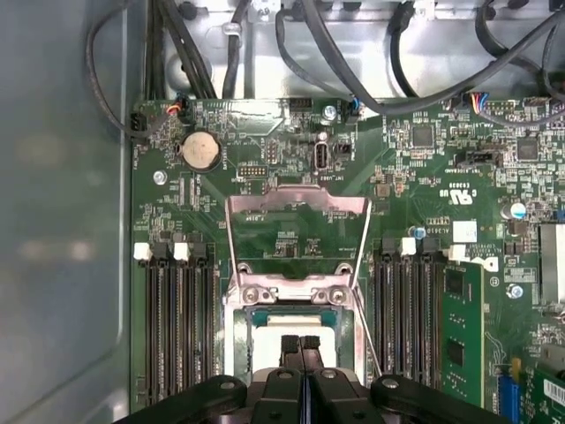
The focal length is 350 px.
40 centimetres — is the cpu cover at pixel (297, 196) closer than that to the camera? True or false? True
camera to the coin battery at pixel (200, 150) distance pls
(Unit: cm) About 19 centimetres
From where this photo was taken, how far away is the point at (169, 377) in cm? About 19 centimetres
How much farther off is the point at (340, 156) than the point at (89, 343) in cm? About 3 centimetres
Estimate the camera's range to the point at (316, 268). (Unit: cm) About 19 centimetres
Compute the depth of the point at (413, 250) in camera coordinates. (Unit: cm) About 17 centimetres
I want to know how far the point at (178, 104) is from the camera. (Unit: cm) About 18 centimetres
How far is the coin battery at pixel (200, 150) away from the cpu cover at pixel (297, 196) in cm? About 6 centimetres
